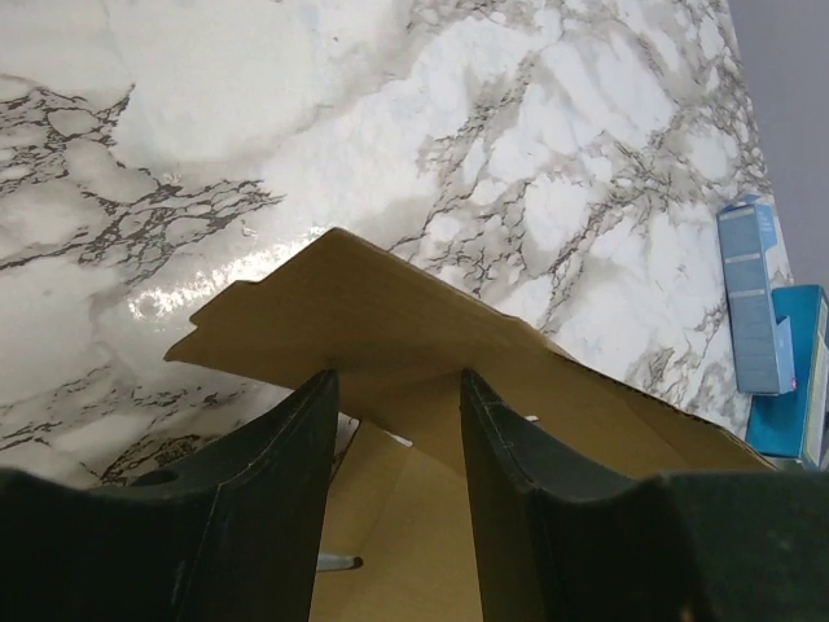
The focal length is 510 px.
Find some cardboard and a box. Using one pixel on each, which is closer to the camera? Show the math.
Cardboard: pixel (346, 307), depth ≈ 13.5 cm
Box: pixel (760, 333), depth ≈ 41.9 cm
Comparison: 13.5 < 41.9
Closer: cardboard
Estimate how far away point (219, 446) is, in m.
0.09
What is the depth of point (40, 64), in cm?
15.0
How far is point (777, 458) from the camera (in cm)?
41.2
